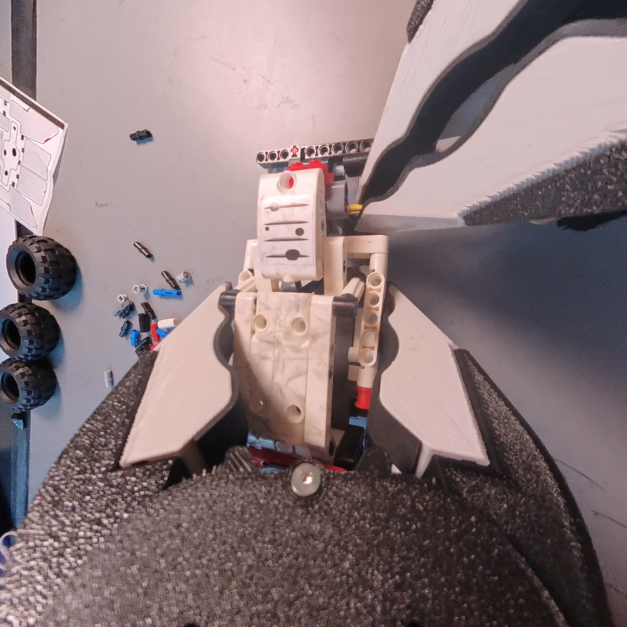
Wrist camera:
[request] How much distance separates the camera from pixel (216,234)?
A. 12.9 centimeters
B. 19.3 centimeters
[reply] B. 19.3 centimeters
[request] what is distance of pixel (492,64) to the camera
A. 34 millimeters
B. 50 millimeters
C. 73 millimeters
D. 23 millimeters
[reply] C. 73 millimeters
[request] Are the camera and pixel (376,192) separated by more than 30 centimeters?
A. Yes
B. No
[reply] B. No
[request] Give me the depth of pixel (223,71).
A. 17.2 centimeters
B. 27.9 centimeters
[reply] A. 17.2 centimeters
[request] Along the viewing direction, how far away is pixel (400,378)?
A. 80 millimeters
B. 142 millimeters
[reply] A. 80 millimeters
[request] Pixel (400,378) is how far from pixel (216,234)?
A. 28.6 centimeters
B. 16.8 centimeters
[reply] B. 16.8 centimeters
